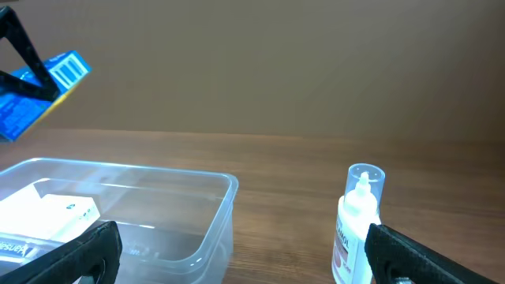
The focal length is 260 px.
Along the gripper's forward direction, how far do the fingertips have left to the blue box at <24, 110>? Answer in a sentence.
Ignoring sideways offset, the blue box at <24, 110> is ahead of the fingertips along the gripper's axis by 142 millimeters.
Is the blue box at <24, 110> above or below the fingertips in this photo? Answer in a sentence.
In the photo, the blue box at <24, 110> is above the fingertips.
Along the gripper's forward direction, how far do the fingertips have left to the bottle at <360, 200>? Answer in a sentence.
Ignoring sideways offset, the bottle at <360, 200> is ahead of the fingertips along the gripper's axis by 110 millimeters.
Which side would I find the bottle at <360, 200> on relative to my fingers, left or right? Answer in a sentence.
To line up with the bottle at <360, 200>, the gripper must shift right.
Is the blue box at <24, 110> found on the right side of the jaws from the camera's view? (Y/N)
N
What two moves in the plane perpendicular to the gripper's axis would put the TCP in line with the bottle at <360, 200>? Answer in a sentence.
It's 96 millimeters right and 69 millimeters down in the gripper's frame.
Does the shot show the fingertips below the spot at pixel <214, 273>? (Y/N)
N.
